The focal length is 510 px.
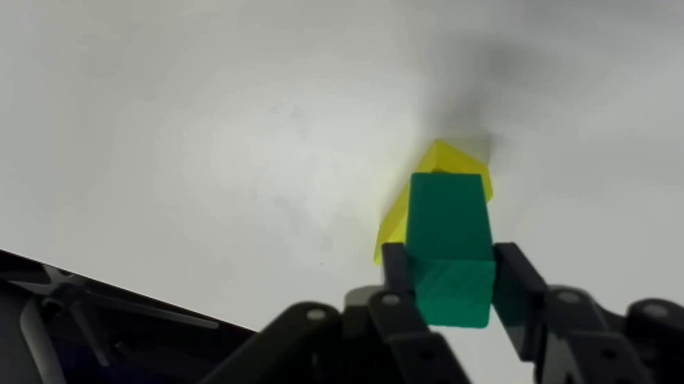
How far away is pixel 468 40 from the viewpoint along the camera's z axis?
215 mm

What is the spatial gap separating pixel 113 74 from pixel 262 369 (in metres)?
0.197

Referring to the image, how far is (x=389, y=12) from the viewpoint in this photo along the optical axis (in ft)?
0.704

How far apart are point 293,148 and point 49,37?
123 mm

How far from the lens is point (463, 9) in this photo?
20.9 centimetres

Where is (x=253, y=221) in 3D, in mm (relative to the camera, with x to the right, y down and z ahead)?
(-48, 16, 277)

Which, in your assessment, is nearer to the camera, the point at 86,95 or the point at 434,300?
the point at 434,300

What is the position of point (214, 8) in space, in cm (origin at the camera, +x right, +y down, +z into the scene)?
(-5.5, -7.9, 22.6)

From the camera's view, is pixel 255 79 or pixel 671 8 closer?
pixel 671 8

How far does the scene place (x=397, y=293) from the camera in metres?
0.127

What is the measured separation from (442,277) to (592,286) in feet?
0.471

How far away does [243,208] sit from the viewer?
274 millimetres

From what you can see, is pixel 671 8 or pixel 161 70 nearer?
pixel 671 8

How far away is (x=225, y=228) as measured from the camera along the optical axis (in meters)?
0.282

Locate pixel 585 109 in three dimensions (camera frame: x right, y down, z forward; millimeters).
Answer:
(106, -36, 221)

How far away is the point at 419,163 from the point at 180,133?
0.391 ft

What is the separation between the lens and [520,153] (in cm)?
23.6

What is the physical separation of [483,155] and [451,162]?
0.022 meters

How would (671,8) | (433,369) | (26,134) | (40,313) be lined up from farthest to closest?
(40,313) → (26,134) → (671,8) → (433,369)

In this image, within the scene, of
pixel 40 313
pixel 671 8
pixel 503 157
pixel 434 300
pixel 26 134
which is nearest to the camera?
pixel 434 300

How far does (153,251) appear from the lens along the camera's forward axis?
0.297 m

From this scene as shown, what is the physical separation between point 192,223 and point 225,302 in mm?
56

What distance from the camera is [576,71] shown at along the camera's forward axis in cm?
21.4
